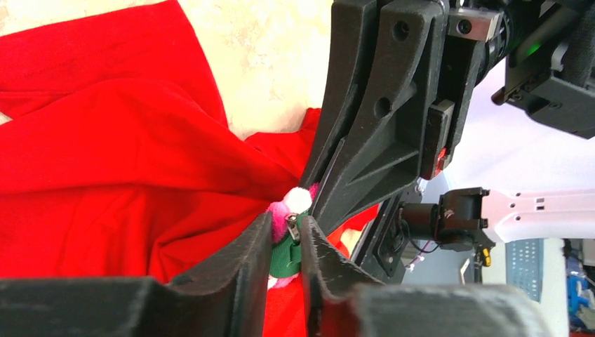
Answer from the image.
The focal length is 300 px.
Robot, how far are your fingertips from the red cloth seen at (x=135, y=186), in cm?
13

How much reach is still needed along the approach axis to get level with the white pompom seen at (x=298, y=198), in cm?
1

